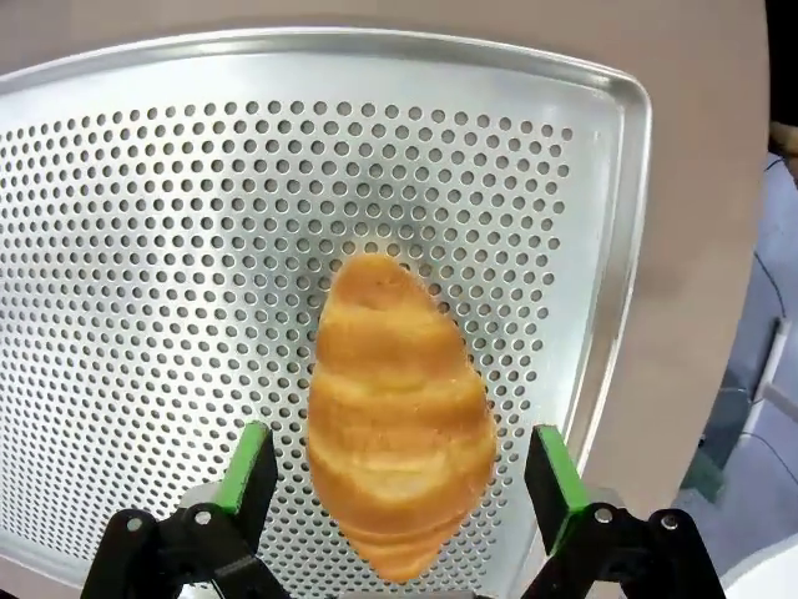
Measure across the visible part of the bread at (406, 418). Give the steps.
True size ≈ 6.4 cm
Edges: (308, 413), (494, 423)
Size in the image = √((494 − 308)² + (423 − 413)²) = 186 px
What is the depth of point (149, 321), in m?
0.164
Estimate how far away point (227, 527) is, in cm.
8.6
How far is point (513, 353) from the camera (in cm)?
17.8
